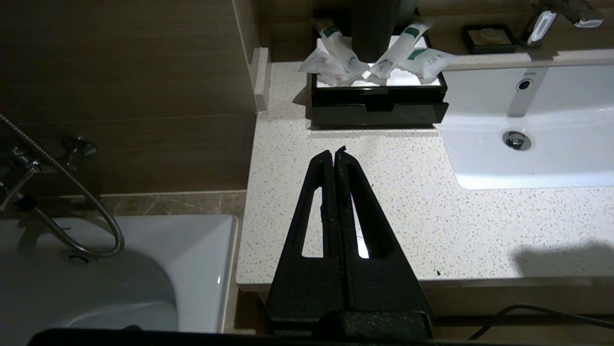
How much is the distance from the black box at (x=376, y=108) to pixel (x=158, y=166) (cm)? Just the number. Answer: 50.2
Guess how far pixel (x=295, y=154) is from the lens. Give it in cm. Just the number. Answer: 50.8
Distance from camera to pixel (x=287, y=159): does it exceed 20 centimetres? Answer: yes
